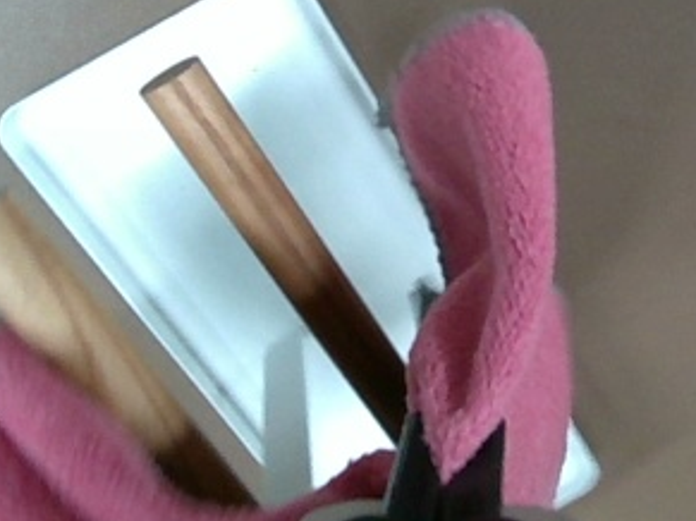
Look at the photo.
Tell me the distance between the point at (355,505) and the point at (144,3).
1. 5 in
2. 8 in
2
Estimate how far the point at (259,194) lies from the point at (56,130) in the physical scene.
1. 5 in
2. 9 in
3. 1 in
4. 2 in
1
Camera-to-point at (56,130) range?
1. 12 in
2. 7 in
1
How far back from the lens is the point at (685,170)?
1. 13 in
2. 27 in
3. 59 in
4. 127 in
1
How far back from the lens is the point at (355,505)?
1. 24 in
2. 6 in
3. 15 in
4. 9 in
2
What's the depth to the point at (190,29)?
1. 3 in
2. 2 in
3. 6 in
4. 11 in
4
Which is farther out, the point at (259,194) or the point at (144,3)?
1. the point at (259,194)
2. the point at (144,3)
2
